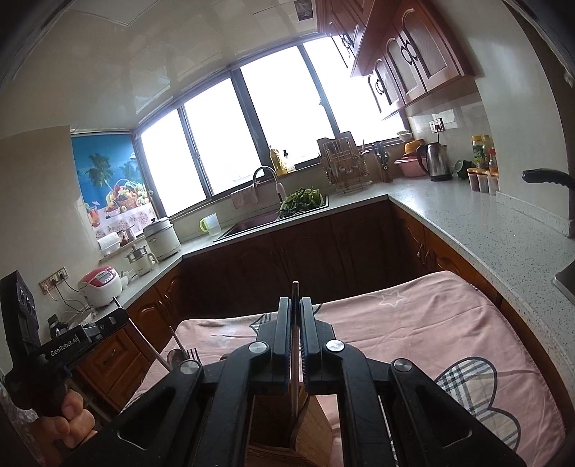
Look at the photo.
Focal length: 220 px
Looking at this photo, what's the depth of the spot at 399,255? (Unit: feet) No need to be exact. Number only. 4
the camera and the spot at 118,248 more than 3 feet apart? Yes.
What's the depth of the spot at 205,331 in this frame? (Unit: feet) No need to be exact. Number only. 2
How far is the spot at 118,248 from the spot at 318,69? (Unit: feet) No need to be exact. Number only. 8
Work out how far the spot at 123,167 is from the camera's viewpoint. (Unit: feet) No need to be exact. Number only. 6
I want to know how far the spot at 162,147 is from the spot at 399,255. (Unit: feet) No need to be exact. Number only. 8
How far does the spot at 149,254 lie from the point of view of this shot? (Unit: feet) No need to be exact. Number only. 5
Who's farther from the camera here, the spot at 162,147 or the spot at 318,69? spot at 162,147
